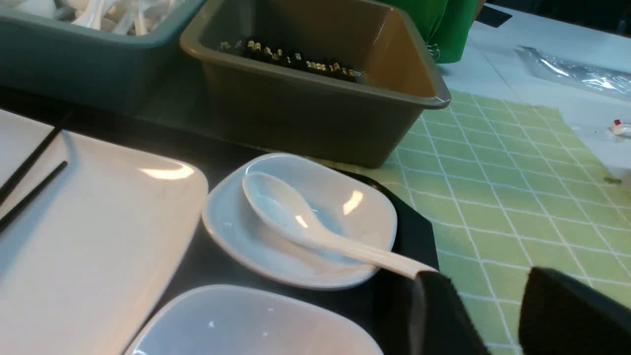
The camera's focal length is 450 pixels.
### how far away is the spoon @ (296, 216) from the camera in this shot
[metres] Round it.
0.32

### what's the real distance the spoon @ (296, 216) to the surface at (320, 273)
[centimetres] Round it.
5

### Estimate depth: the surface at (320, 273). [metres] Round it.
0.29

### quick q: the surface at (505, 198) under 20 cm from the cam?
no

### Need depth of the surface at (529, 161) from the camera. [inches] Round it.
20

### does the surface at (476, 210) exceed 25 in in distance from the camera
no

